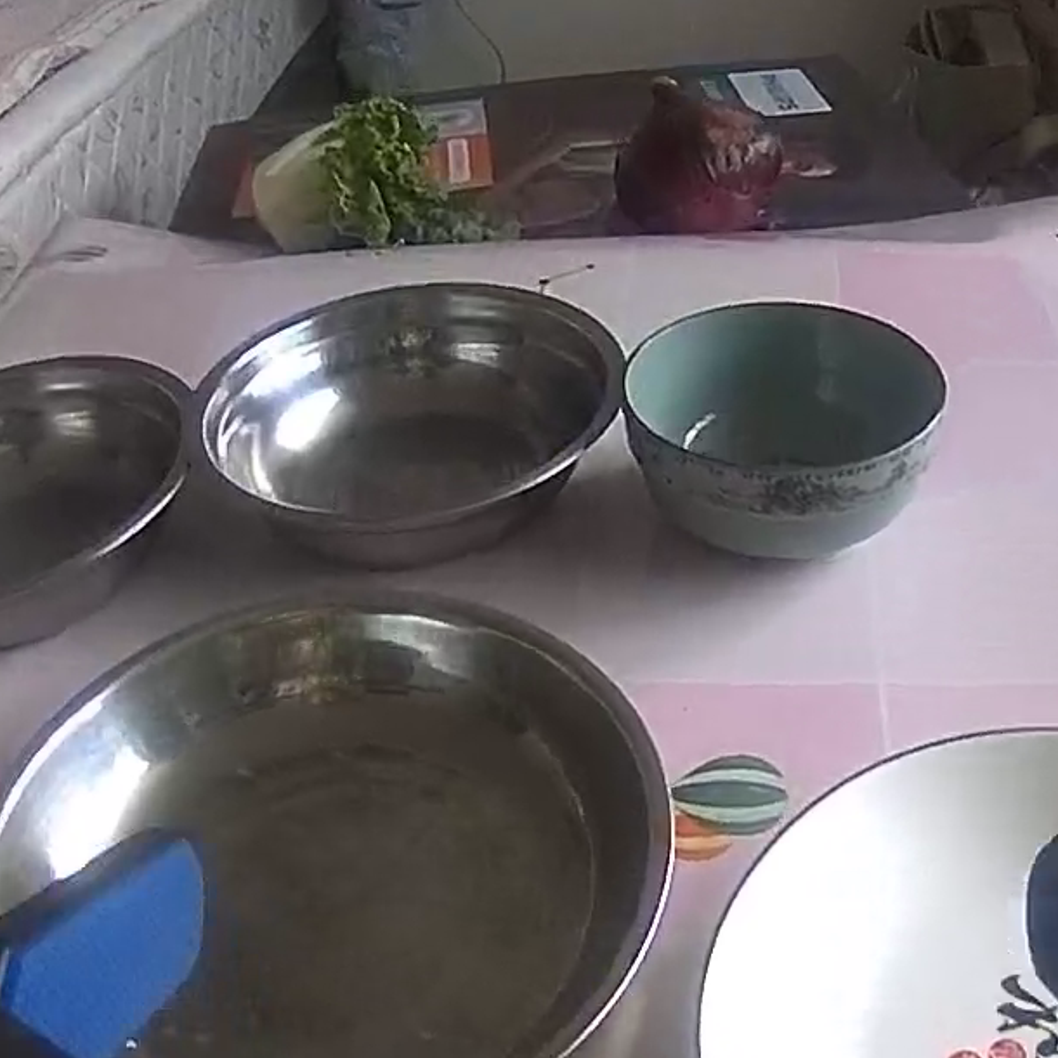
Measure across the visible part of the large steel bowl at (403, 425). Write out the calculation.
Physical size ≈ 16.3 cm
Edge pixels: (216, 476), (623, 367)
Size in pixels = √((623 - 216)² + (476 - 367)²) = 421 px
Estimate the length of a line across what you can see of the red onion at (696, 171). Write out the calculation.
Physical size ≈ 9.0 cm
Edge pixels: (627, 143), (767, 200)
Size in pixels = √((767 - 627)² + (200 - 143)²) = 151 px
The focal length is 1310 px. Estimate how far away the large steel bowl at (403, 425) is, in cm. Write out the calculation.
Depth = focal length · physical size / size in pixels = 1310 · 16.3 / 421 = 50.7 cm
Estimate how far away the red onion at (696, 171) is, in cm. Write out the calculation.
Depth = focal length · physical size / size in pixels = 1310 · 9.0 / 151 = 78.1 cm
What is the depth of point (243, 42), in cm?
143.1
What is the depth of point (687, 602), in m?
0.454
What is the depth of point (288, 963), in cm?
34.1
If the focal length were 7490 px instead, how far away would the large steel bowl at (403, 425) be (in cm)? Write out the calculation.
Depth = focal length · physical size / size in pixels = 7490 · 16.3 / 421 = 290.0 cm
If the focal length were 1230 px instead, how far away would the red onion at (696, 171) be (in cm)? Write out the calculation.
Depth = focal length · physical size / size in pixels = 1230 · 9.0 / 151 = 73.3 cm
